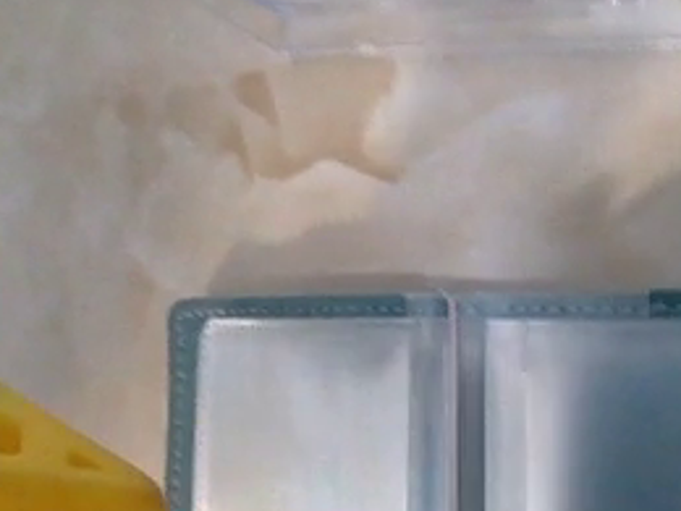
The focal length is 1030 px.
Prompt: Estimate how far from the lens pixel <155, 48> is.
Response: About 0.220 metres from the camera.

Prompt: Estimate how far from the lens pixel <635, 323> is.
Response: About 0.139 metres from the camera.

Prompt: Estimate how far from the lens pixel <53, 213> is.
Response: About 0.239 metres from the camera.

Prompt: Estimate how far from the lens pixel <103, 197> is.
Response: About 0.227 metres from the camera.

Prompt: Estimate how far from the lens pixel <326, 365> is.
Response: About 0.175 metres from the camera.

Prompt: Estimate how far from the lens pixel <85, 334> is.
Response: About 0.227 metres from the camera.

